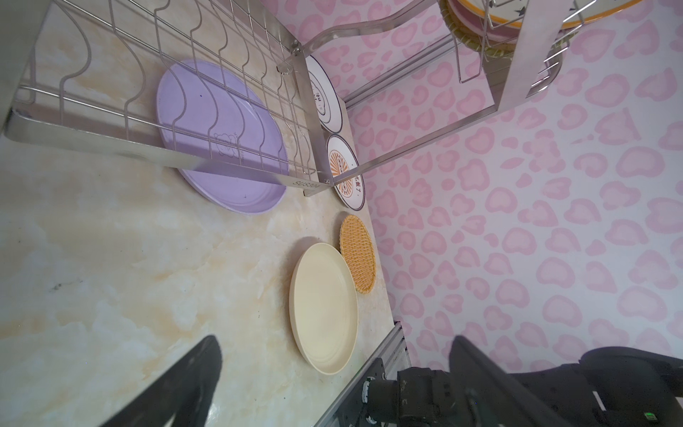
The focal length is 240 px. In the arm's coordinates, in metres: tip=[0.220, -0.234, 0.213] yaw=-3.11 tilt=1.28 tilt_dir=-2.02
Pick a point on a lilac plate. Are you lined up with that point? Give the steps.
Lilac plate: pixel (245, 125)
Where the gripper would land if lowered vertically: (111, 363)
Gap right in the picture ≈ 0.046 m
Gap up in the picture ≈ 0.291 m
Picture right, in the arm's axes = (cos(yaw), sin(yaw)) = (cos(-3.11), sin(-3.11)) = (-1.000, -0.032)
Picture up, in the arm's axes = (-sin(yaw), cos(yaw)) = (0.032, -1.000)
Move = gap right × picture right + gap up × picture up = 0.046 × (-1.000, -0.032) + 0.291 × (0.032, -1.000) = (-0.037, -0.292) m
Goal = tip + move = (0.220, -0.234) + (-0.037, -0.292) = (0.183, -0.526) m
Length of the move = √((-0.037)² + (-0.292)²) = 0.294 m
Lined up (within 0.02 m)? 0.294 ≥ 0.02, so no
